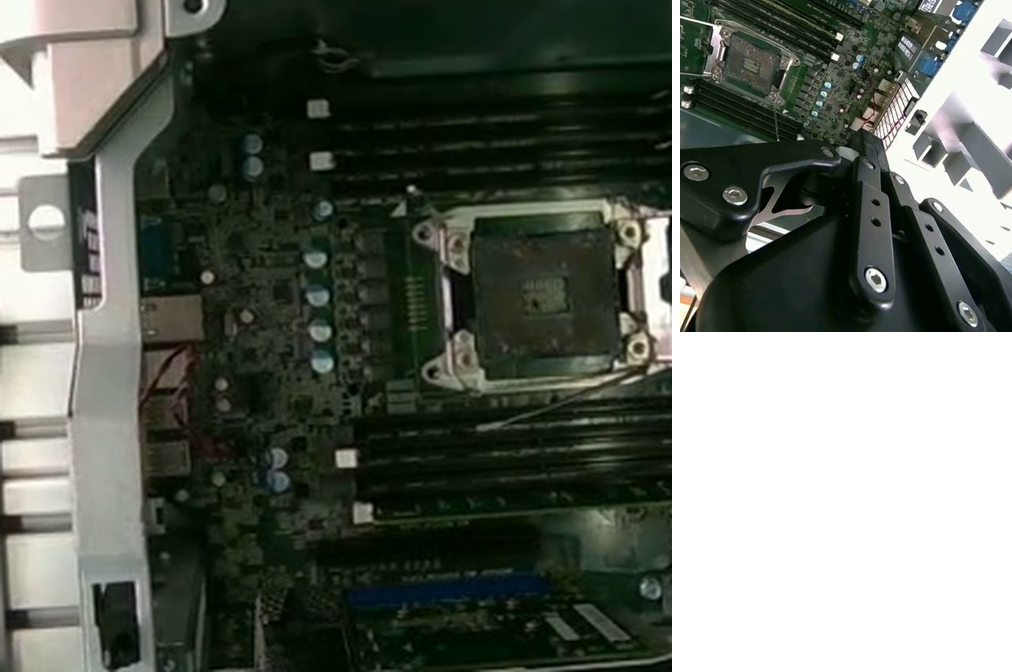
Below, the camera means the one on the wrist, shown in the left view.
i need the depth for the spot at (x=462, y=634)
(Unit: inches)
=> 12.9 inches
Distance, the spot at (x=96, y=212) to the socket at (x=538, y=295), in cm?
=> 20.6 centimeters
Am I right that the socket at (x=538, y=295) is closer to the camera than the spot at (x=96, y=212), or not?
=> Nope
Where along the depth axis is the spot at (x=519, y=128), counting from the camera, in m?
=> 0.367 meters
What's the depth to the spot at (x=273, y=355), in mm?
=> 361 millimeters
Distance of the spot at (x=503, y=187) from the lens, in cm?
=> 36.7 centimeters
